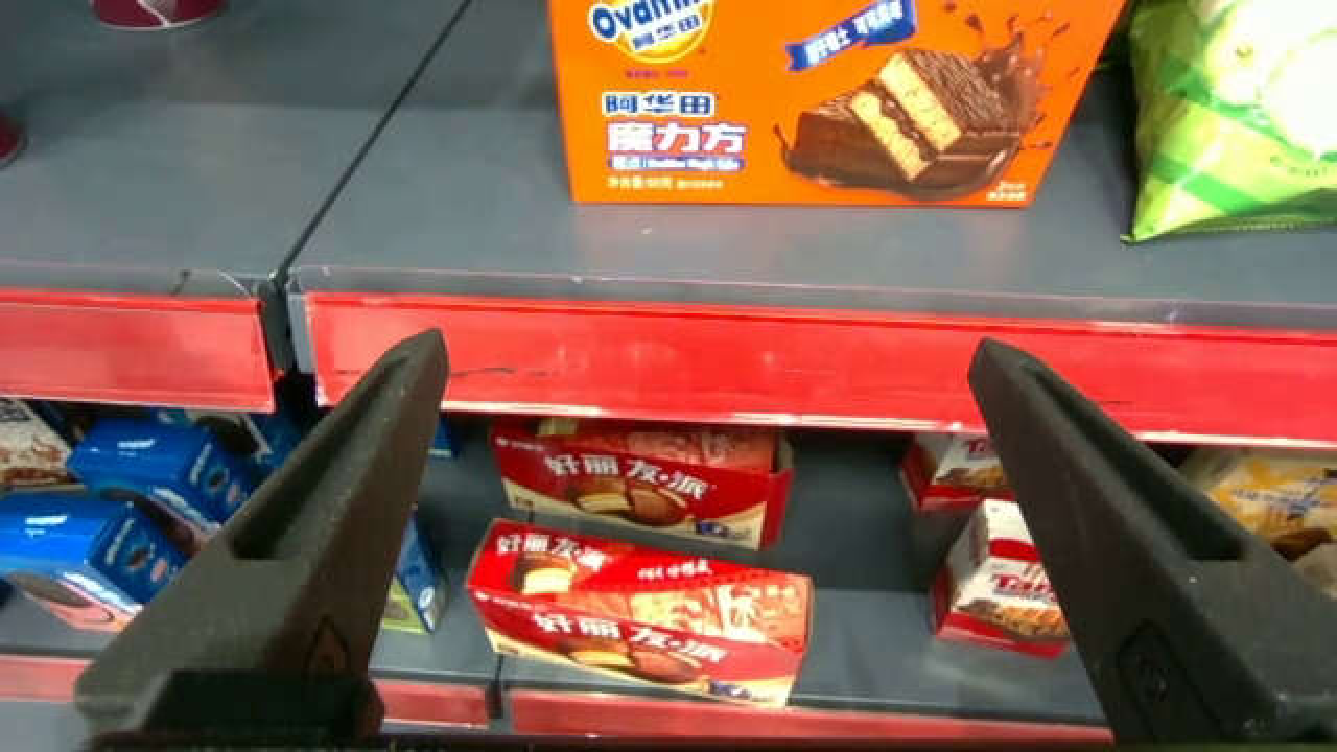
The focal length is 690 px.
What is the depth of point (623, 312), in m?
0.233
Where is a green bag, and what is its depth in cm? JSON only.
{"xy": [1244, 115], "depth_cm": 23.4}
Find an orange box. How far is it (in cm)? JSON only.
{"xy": [836, 95], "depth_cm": 23.5}
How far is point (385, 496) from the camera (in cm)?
9.3
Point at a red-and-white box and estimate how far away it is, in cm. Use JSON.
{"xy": [1003, 573], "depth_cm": 49.6}
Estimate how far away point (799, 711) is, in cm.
53.8
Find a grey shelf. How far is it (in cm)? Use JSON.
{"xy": [418, 212], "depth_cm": 26.6}
